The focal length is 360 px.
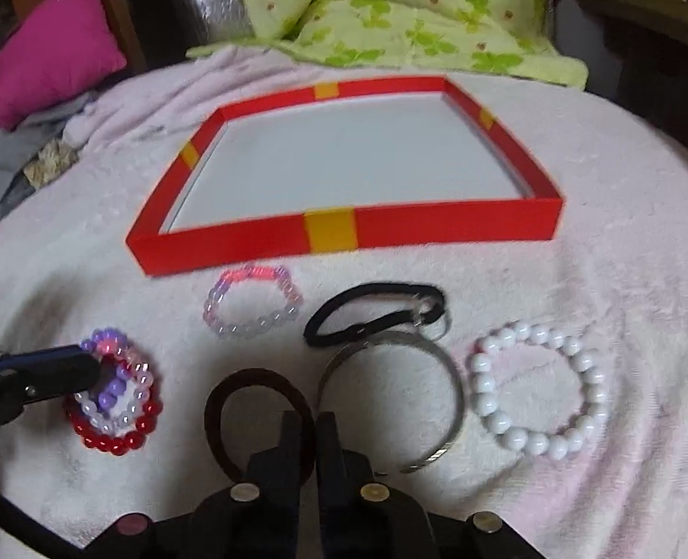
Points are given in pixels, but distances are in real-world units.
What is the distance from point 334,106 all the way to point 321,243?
0.808 ft

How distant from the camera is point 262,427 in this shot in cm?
13.8

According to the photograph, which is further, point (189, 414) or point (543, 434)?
point (189, 414)

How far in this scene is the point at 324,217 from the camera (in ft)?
0.612

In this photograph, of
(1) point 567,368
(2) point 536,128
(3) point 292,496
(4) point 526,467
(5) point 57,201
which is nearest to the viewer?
(3) point 292,496

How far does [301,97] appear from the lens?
380 mm

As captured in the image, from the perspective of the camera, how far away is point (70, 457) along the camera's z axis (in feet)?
0.426

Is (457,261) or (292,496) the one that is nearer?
(292,496)

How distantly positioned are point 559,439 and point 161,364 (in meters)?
0.189

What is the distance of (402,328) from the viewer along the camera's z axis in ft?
0.539

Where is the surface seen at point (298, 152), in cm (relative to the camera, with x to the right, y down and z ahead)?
(-3.6, -11.0, 29.6)

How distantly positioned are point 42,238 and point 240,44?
0.533 metres

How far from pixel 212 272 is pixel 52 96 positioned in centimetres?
77.5

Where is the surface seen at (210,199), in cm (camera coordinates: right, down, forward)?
(-10.1, -6.4, 26.1)

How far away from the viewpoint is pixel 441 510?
10.6 centimetres

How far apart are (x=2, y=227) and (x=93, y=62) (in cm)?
42.2

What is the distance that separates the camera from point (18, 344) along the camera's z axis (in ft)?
0.621

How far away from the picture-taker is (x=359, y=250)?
0.204 meters

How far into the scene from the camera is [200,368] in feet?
0.528

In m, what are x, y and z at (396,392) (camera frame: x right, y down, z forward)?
(0.022, 0.046, 0.142)

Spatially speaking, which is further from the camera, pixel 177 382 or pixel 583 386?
pixel 177 382

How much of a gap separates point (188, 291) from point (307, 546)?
6.14 inches

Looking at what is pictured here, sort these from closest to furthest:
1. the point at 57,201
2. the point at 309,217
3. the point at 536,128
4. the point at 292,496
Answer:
the point at 292,496 → the point at 309,217 → the point at 536,128 → the point at 57,201
